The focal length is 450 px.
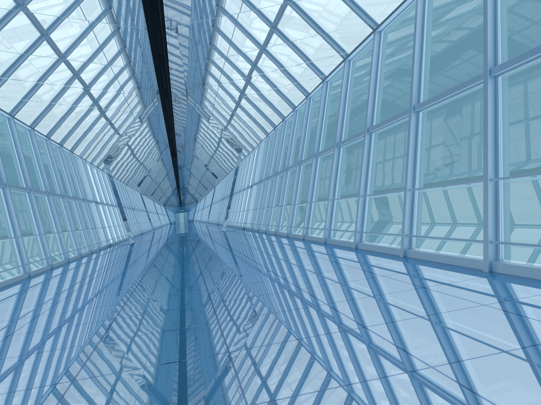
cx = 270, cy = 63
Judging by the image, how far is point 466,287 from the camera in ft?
13.8

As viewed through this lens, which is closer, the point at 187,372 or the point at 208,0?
the point at 187,372

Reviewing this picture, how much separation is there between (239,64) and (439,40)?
130 ft

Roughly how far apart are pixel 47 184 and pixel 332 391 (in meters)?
15.3

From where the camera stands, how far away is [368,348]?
2840mm

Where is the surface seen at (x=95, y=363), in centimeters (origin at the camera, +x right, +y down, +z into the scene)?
(-125, 215, 320)

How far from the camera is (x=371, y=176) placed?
30330 millimetres

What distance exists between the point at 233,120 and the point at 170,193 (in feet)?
127

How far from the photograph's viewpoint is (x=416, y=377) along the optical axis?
2305mm

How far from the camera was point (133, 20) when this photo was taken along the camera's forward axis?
20.3 ft

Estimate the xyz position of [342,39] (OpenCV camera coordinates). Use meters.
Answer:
(1.61, -0.54, 10.01)

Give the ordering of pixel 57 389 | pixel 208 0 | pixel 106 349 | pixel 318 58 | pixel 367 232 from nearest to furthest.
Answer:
pixel 57 389, pixel 106 349, pixel 208 0, pixel 367 232, pixel 318 58

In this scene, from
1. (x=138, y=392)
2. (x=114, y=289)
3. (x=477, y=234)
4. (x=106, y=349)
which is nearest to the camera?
(x=138, y=392)

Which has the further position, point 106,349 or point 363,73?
point 363,73

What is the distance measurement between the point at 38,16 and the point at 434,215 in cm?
3435

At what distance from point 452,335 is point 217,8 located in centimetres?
473

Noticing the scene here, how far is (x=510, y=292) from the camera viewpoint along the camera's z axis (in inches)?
150

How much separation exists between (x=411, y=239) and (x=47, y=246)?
10760mm

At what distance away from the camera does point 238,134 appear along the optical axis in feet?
63.7

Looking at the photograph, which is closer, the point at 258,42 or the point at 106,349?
the point at 106,349

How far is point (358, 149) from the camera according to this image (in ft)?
101

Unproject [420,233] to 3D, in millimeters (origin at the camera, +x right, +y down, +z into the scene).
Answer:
(10954, 12411, 32600)

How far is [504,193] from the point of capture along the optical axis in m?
40.0
